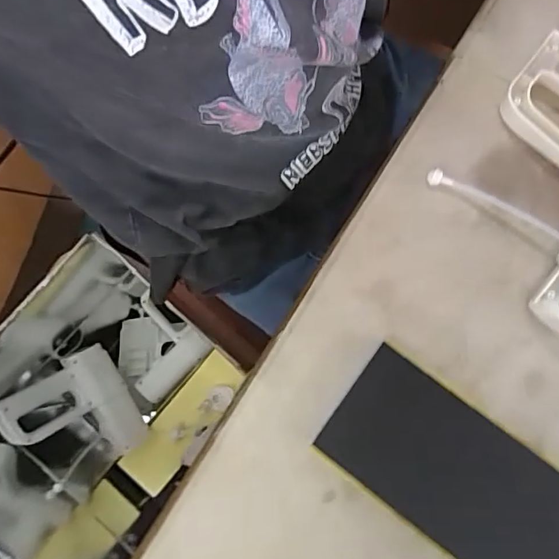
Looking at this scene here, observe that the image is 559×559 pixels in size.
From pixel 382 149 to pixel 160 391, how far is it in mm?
709

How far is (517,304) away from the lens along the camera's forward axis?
1.126ft

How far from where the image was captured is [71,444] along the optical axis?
3.584 feet

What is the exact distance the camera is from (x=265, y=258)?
46.6 cm

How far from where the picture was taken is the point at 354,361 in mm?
356

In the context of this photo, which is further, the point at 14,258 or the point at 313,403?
the point at 14,258

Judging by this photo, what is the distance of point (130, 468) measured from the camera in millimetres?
998

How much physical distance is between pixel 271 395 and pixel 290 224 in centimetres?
18.5

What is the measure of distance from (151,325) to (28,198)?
34.1 centimetres

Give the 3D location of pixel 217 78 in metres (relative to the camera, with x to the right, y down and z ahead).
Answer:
(-0.034, -0.119, 0.271)

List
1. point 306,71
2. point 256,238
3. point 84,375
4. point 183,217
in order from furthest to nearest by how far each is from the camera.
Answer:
point 84,375 > point 256,238 > point 183,217 > point 306,71

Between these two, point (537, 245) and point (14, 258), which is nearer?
point (537, 245)

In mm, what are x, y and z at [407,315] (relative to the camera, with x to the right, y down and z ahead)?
(102, 27, 351)

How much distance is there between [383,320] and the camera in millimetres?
354

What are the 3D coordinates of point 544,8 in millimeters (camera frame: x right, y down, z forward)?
(239, -246, 356)

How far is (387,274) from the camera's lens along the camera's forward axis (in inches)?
14.11

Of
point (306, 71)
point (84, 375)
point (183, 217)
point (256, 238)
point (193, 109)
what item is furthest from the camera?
point (84, 375)

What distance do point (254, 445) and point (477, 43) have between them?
0.385m

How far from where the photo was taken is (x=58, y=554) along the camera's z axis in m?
0.929

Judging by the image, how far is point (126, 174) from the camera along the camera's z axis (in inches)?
14.39

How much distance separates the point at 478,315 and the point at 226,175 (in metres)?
0.229
